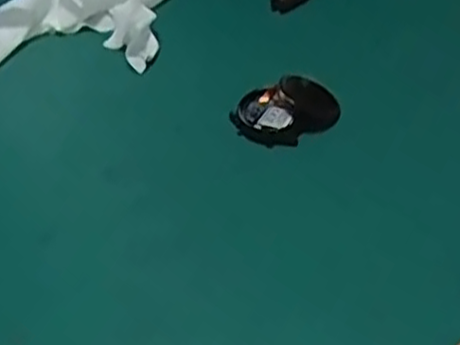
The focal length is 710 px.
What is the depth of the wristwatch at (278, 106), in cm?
46.2
